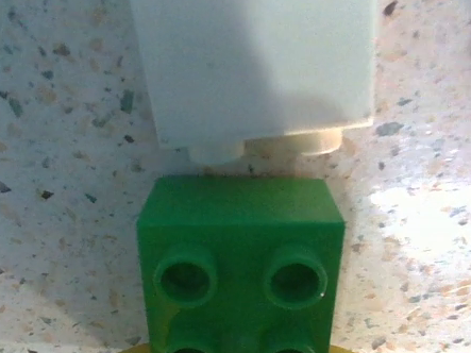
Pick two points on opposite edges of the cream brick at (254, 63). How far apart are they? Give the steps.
Physical size ≈ 3.2 cm
Endpoints: (141, 63), (374, 63)
Apparent size = 374 - 141 = 233 px
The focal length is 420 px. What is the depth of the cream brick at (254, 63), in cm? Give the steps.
Distance from the camera = focal length · physical size / apparent size = 420 · 3.2 / 233 = 5.8 cm
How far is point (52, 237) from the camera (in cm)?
8.5
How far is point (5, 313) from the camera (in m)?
0.095
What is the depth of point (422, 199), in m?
0.082
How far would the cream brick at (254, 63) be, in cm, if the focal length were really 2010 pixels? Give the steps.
Distance from the camera = focal length · physical size / apparent size = 2010 · 3.2 / 233 = 27.6 cm
